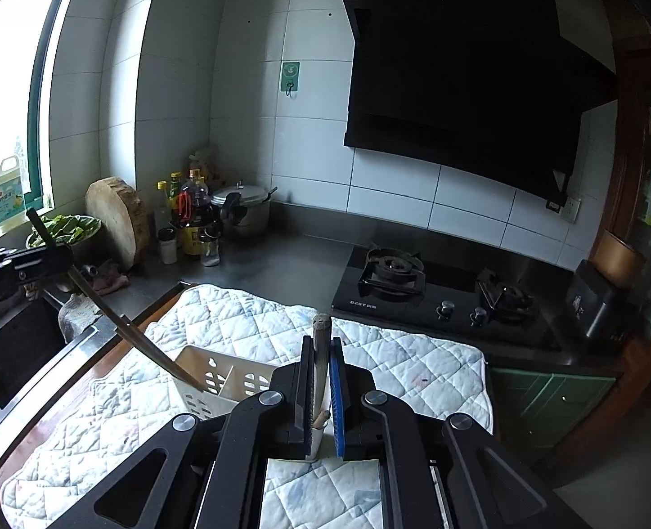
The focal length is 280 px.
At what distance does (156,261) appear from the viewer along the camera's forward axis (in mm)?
801

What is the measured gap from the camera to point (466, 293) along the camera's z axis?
2.795 feet

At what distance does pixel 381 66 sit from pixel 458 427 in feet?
3.227

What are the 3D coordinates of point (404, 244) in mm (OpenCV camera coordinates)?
(308, -81, 1048)

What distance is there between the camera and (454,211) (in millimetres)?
969

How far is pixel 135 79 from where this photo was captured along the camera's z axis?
58.2 cm

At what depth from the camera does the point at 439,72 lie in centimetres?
69.2

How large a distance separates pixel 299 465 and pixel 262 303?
1.303ft

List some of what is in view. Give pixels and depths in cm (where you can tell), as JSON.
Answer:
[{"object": "white holder", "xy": [215, 381]}, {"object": "quilted cloth", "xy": [247, 320], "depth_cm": 58.2}]

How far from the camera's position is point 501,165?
2.570ft

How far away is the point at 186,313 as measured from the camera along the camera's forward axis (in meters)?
0.573

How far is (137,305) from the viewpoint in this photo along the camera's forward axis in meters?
0.597

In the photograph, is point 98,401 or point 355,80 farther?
point 355,80

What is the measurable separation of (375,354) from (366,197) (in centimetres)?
67.0

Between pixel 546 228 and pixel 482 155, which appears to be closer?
pixel 482 155

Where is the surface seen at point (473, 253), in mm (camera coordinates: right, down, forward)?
(588, -46, 988)

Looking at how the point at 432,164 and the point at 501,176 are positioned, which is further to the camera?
the point at 432,164

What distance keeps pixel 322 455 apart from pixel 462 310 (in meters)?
0.614
